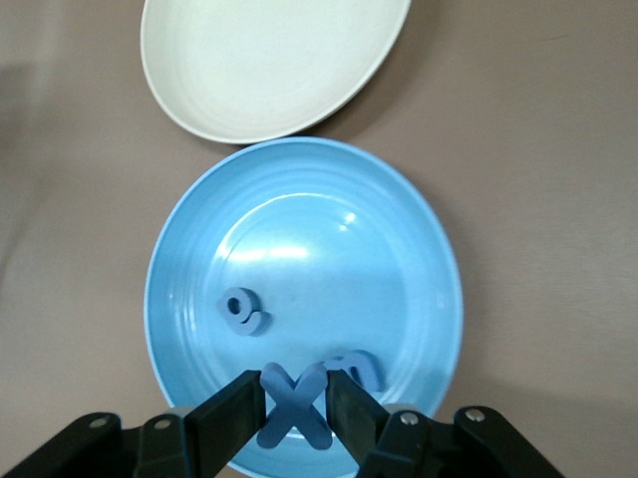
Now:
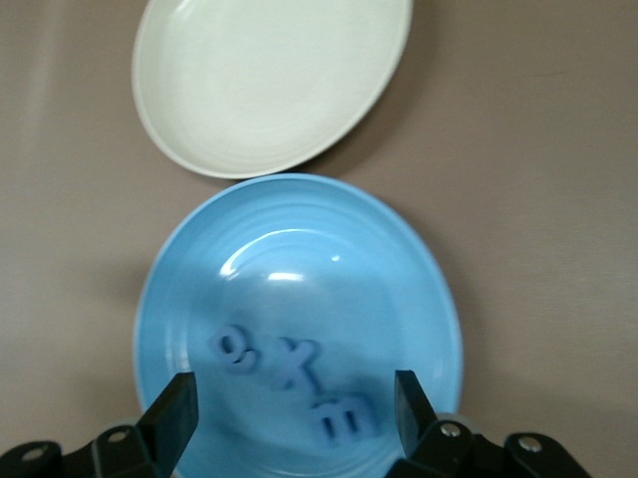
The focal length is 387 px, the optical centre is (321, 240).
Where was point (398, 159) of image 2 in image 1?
[402, 125]
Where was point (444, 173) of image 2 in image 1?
[447, 138]
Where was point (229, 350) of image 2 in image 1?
[236, 311]
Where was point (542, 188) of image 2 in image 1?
[544, 151]
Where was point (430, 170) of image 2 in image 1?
[433, 135]
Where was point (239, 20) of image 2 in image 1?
out of view
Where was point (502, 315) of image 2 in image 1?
[503, 274]
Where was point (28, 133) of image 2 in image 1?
[33, 105]
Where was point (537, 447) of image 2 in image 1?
on the gripper
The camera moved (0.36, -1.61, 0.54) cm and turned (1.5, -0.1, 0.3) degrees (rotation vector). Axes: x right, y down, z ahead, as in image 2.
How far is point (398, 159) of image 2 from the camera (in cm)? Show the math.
Same point in image 1: (402, 125)
Lens distortion: small
Corrected for the turn = (402, 125) rotated by (-1.5, 0.1, -0.3) degrees = (402, 135)
Disparity in y = 135 - 159 = -24 px
Pixels from centre = 135 - 240 = -105 px
Depth = (focal length * move down - pixels from centre * move ahead) / disparity = (387 * (-1.61) - (-105) * 0.54) / (-24) = (-623.07 - (-56.7)) / (-24) = -566.37 / (-24) = 23.6 cm
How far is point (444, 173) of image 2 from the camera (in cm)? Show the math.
Same point in image 1: (447, 138)
Lens distortion: small
Corrected for the turn = (447, 138) rotated by (-1.5, 0.1, -0.3) degrees = (446, 148)
Disparity in y = 148 - 173 = -25 px
Pixels from centre = 148 - 240 = -92 px
Depth = (focal length * move down - pixels from centre * move ahead) / disparity = (387 * (-1.61) - (-92) * 0.54) / (-25) = (-623.07 - (-49.68)) / (-25) = -573.39 / (-25) = 22.9 cm
